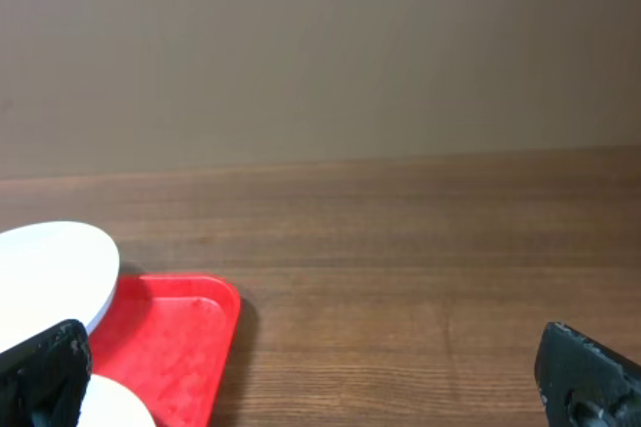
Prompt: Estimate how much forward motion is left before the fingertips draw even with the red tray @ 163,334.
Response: 19.9 cm

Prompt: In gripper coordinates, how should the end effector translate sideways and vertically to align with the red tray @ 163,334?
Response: left 11.6 cm, down 18.9 cm

